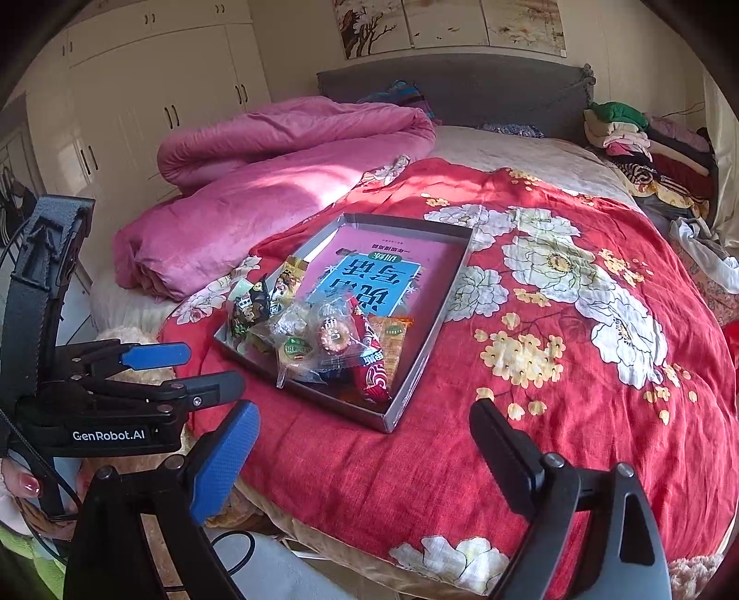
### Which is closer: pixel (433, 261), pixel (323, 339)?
That's pixel (323, 339).

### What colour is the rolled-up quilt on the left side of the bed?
The rolled-up quilt is pink.

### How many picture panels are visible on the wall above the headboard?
Three panels

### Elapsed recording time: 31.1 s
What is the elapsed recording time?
The elapsed recording time is 31.1 s.

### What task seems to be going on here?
Moving packaged snacks with grippers

